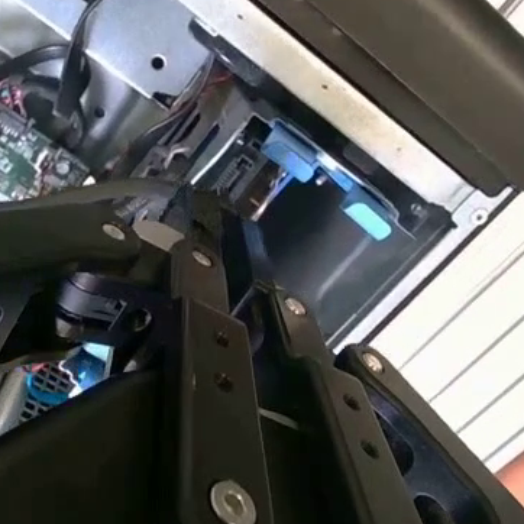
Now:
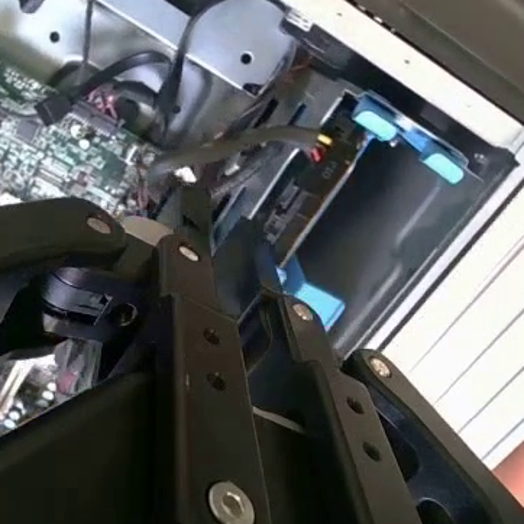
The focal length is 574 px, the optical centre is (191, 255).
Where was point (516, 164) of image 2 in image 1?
[453, 225]
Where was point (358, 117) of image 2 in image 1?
[268, 149]
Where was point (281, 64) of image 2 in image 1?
[198, 74]
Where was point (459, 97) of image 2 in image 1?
[388, 138]
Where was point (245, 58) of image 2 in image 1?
[156, 62]
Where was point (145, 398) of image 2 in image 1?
on the gripper
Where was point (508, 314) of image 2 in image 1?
[452, 368]
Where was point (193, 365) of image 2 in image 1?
on the gripper
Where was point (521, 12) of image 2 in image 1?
[471, 40]
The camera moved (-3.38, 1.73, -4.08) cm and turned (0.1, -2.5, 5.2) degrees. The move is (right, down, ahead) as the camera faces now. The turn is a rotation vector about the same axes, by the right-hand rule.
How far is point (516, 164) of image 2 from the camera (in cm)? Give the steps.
In image 1: (453, 225)
Lens distortion: small
Without the rotation = (453, 225) rotated by (-0.1, 2.5, -5.2) degrees = (480, 200)
Shift in x = 480 − 516 = -36 px
Pixels from centre = 480 − 191 = 289 px
Depth = (focal length × move right − pixels from centre × move ahead) / shift = (574 × (-3.38) − 289 × (-4.08)) / (-36) = (-1940.12 − (-1179.12)) / (-36) = -761 / (-36) = 21.1 cm
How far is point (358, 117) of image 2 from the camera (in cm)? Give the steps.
In image 1: (268, 149)
Lens distortion: small
Without the rotation = (268, 149) rotated by (-0.1, 2.5, -5.2) degrees = (284, 142)
Shift in x = 284 − 358 = -74 px
Pixels from centre = 284 − 191 = 93 px
Depth = (focal length × move right − pixels from centre × move ahead) / shift = (574 × (-3.38) − 93 × (-4.08)) / (-74) = (-1940.12 − (-379.44)) / (-74) = -1560.68 / (-74) = 21.1 cm
